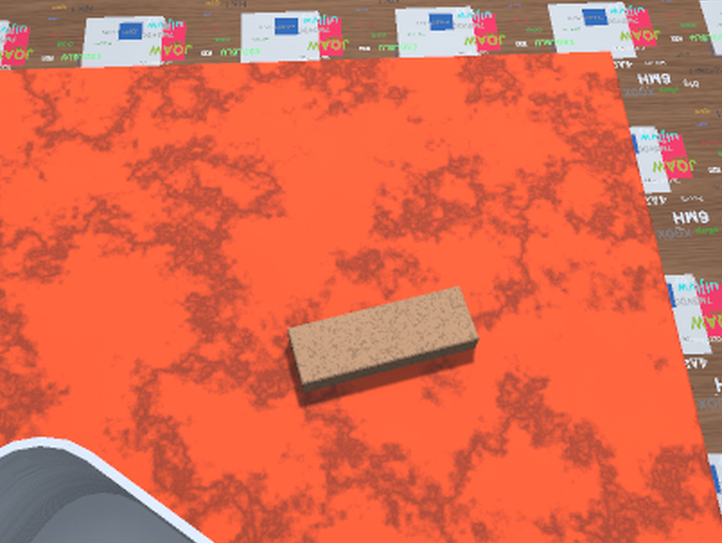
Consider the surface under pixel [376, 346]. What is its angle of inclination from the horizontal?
Approximately 0°.
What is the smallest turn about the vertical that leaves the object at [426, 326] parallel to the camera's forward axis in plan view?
Approximately 70°.
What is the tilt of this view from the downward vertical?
Approximately 27°.
